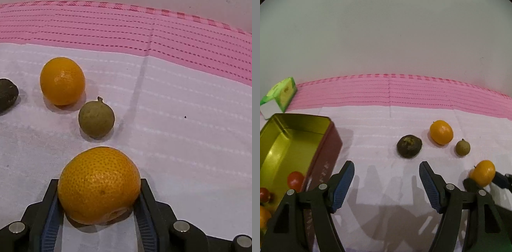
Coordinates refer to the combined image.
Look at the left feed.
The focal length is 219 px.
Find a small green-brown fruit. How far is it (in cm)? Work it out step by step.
Position in the image: (96, 118)
Edge pixels: (83, 105), (109, 133)
Apparent span = sqrt((109 - 83)**2 + (133 - 105)**2) = 38 px
Actual span ~ 2.6 cm
Depth = focal length * actual span / apparent span = 219 * 2.6 / 38 = 15.0 cm
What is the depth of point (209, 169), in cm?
13.4
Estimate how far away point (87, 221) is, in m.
0.096
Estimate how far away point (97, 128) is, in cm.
14.2
